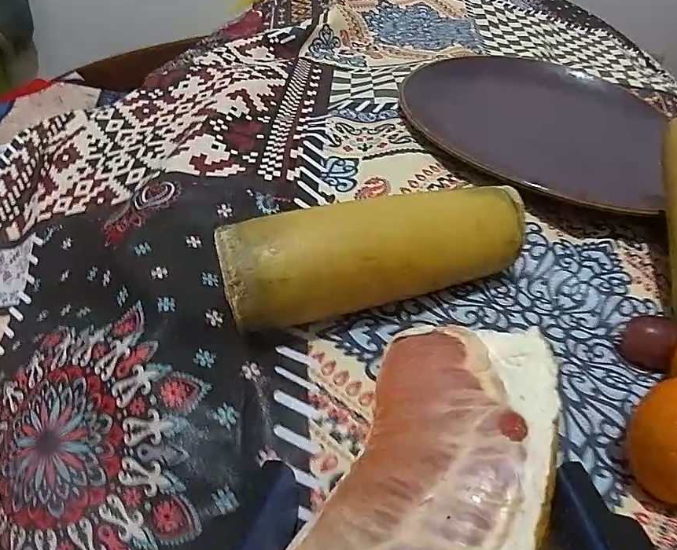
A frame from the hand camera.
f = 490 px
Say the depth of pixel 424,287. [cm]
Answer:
15.9 centimeters
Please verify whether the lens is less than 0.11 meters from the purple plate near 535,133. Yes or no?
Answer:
No
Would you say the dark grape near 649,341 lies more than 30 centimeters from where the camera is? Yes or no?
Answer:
No
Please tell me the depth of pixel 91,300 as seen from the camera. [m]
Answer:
0.169 meters
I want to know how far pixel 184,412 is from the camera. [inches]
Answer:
5.0 inches
